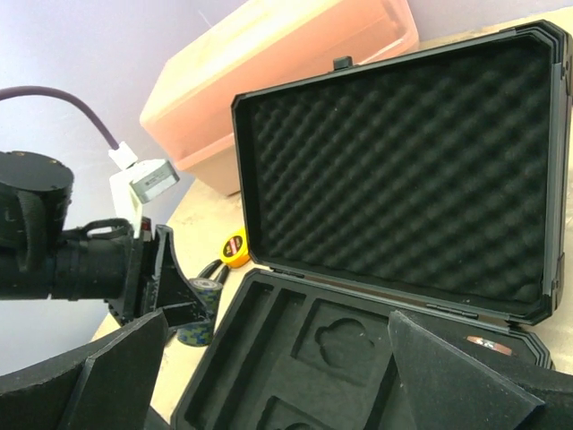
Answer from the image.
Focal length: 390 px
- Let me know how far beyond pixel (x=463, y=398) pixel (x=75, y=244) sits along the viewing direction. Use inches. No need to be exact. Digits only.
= 10
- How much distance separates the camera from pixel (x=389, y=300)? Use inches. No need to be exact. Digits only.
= 14
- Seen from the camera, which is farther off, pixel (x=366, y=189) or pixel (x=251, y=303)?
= pixel (x=251, y=303)
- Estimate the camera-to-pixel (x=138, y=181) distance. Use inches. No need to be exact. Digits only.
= 14
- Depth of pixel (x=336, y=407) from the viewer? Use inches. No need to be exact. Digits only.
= 13
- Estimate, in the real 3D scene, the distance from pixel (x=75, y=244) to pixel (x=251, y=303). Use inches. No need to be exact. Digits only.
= 9
